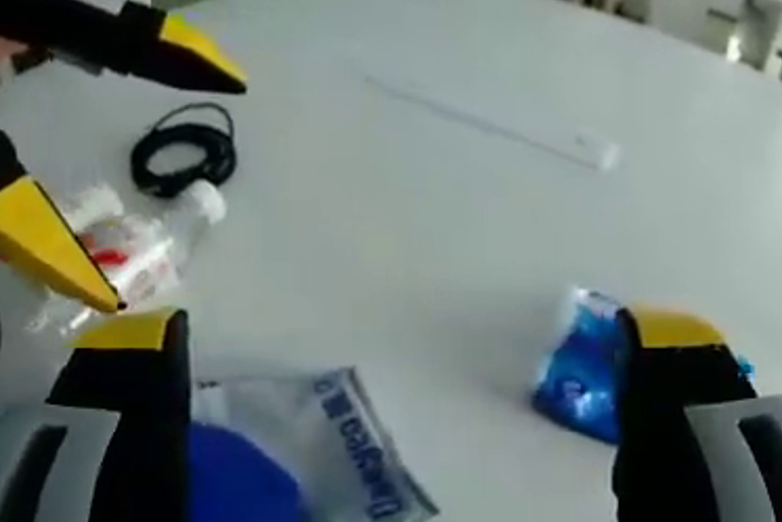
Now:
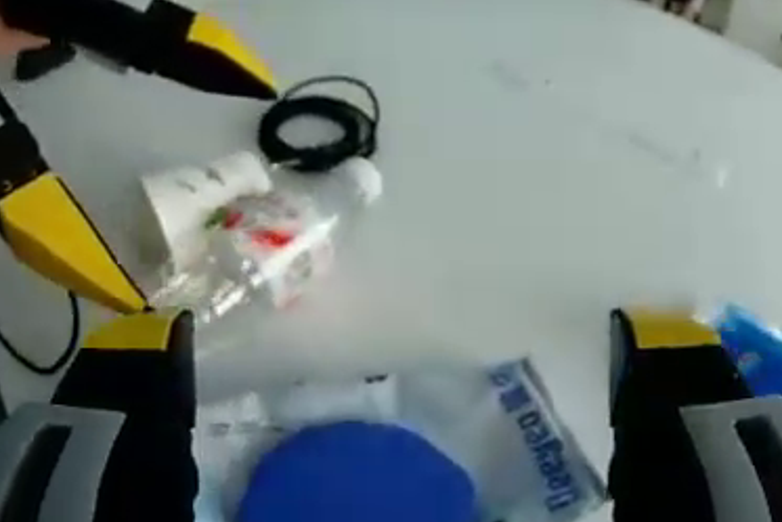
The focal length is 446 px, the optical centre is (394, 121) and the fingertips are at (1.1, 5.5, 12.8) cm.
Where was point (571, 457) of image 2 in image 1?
[390, 466]
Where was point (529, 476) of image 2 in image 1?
[351, 483]
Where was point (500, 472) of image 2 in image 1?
[323, 478]
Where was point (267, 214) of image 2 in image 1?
[113, 238]
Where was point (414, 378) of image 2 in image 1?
[243, 384]
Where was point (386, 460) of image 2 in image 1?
[220, 463]
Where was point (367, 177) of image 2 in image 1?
[211, 199]
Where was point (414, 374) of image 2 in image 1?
[243, 380]
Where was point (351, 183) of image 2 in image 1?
[195, 206]
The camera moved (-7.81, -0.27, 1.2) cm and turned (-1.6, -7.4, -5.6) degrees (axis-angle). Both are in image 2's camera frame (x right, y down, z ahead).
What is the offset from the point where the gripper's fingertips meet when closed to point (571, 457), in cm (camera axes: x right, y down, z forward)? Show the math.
In image 1: (390, 466)
Lens distortion: too large to triangulate
Depth: about 15.2 cm
Right of the camera: about 8.3 cm
Down from the camera: about 15.8 cm
Offset = (right, down, depth) - fingertips = (8.3, 15.8, 15.2) - (1.1, 5.5, 12.8) = (7.2, 10.3, 2.4) cm
Would closing now pinch that exact spot? no
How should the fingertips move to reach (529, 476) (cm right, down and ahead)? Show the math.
In image 1: (351, 483)
Lens distortion: too large to triangulate
Depth: about 15.2 cm
Right of the camera: about 6.3 cm
Down from the camera: about 16.7 cm
Offset = (right, down, depth) - fingertips = (6.3, 16.7, 15.2) - (1.1, 5.5, 12.8) = (5.2, 11.2, 2.4) cm
Would closing now pinch that exact spot? no
